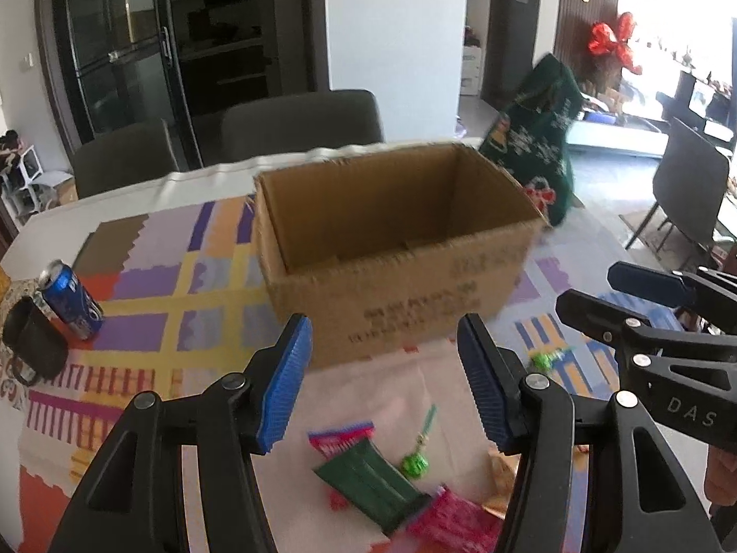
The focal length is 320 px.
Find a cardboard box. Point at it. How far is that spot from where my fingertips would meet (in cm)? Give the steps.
Where the fingertips would meet: at (384, 321), depth ≈ 13.1 cm
Cardboard box: at (392, 244), depth ≈ 41.4 cm
Ahead = object depth - fingertip depth = 41.4 - 13.1 = 28.3 cm
Right of the fingertips ≈ 1.1 cm
Down from the fingertips ≈ -2.6 cm
Straight-line distance = sqrt(ahead^2 + right^2 + down^2) = sqrt(28.3^2 + 1.1^2 + (-2.6)^2) = 28.4 cm
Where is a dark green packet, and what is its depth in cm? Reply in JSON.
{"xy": [357, 473], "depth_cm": 19.5}
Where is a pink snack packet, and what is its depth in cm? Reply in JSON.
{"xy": [329, 443], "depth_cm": 22.2}
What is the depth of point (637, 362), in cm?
7.2
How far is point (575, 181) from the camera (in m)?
1.98
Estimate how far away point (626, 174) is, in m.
2.14
